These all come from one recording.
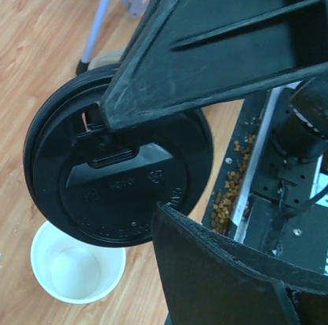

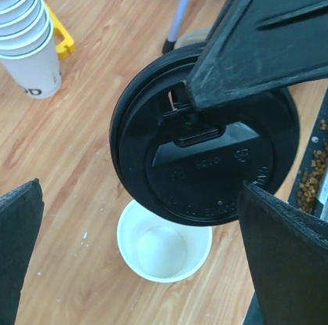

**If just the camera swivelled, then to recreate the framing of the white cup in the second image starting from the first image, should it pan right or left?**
left

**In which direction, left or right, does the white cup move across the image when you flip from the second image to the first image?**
left

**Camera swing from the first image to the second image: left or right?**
left

